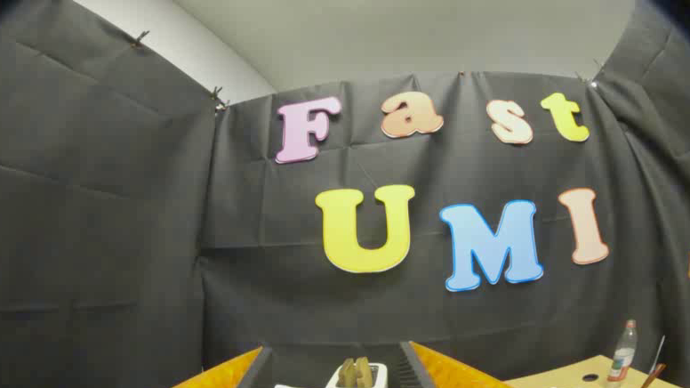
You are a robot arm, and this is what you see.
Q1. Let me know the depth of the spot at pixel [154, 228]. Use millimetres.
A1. 873 mm

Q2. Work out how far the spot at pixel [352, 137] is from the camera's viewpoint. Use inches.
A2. 45 in

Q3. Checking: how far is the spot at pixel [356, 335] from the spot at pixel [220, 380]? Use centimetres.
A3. 88 cm

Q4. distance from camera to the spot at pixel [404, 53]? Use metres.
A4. 2.63 m

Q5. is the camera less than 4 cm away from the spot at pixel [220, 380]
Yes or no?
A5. no

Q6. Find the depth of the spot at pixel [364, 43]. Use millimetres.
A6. 2520 mm

